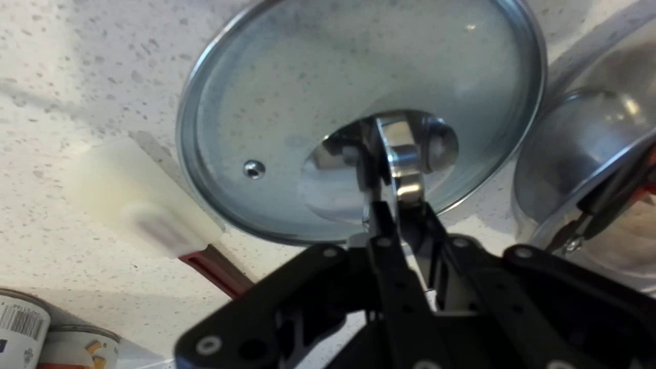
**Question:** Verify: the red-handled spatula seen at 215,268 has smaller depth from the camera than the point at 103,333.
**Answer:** Yes.

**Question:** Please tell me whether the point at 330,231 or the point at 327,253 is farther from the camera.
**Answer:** The point at 330,231.

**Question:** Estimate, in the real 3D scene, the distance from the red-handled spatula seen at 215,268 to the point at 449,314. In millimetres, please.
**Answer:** 195 millimeters.

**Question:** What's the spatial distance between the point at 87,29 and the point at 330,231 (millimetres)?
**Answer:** 160 millimeters.

